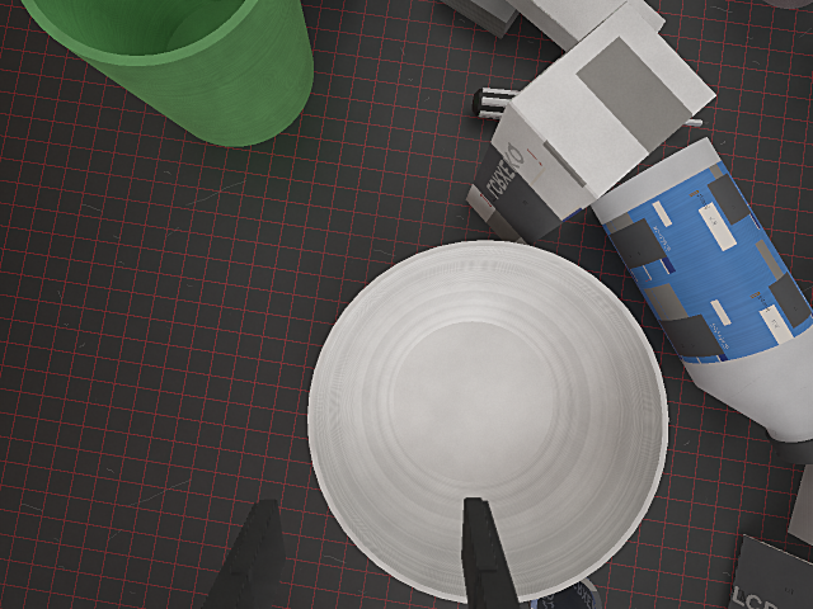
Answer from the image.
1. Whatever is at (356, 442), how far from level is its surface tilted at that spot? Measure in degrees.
42
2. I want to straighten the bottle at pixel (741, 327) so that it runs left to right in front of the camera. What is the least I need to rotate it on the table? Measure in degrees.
61
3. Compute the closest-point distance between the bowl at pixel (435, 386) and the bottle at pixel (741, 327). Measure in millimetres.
27
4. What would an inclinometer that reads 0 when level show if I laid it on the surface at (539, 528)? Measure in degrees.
44
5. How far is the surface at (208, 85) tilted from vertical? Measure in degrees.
5
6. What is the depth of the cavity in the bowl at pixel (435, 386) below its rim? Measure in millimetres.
51
